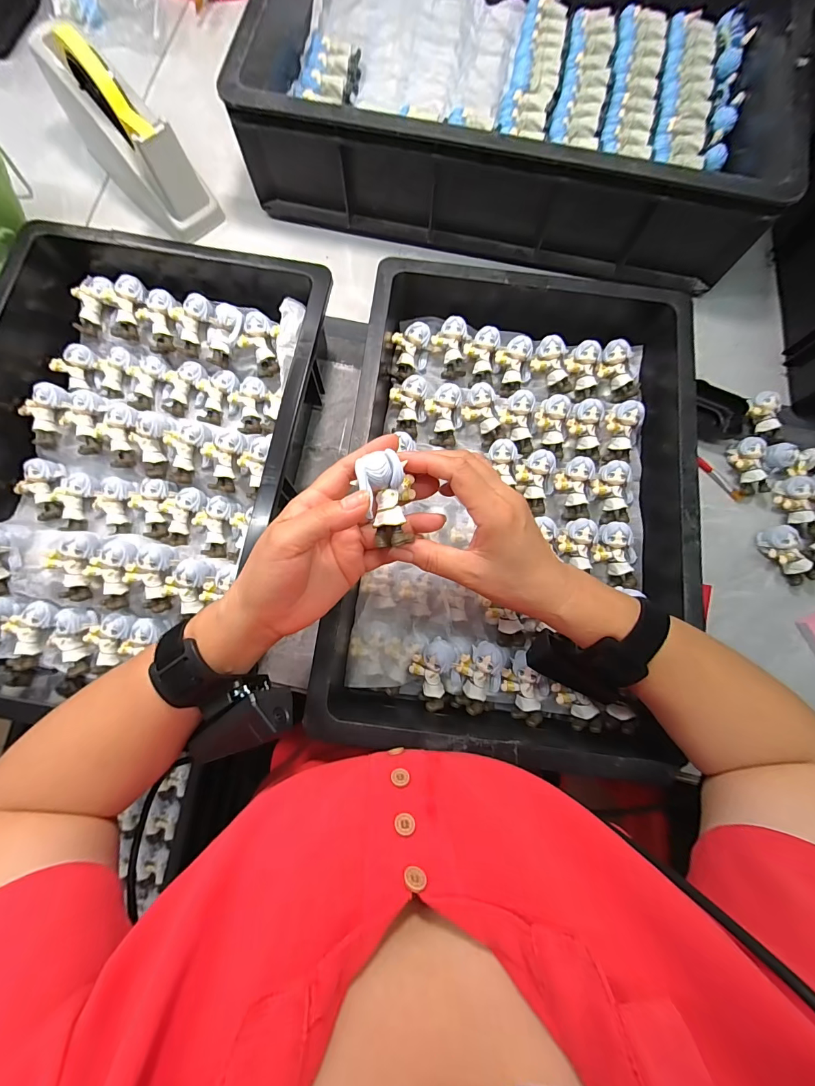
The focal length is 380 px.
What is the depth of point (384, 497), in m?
0.239
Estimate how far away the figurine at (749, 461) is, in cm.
43.1
